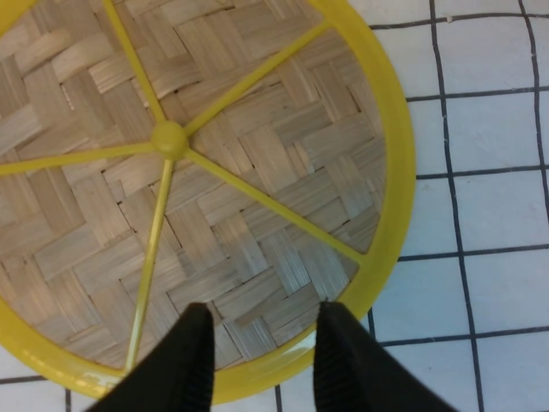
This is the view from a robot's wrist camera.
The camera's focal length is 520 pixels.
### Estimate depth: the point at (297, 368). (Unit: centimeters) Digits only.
22.1

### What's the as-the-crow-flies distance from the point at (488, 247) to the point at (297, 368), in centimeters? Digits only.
11.0

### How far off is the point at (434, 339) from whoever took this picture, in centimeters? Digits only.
24.4

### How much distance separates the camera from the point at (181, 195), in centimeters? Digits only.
20.9

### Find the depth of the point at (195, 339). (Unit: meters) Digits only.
0.094

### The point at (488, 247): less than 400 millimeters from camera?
Yes.

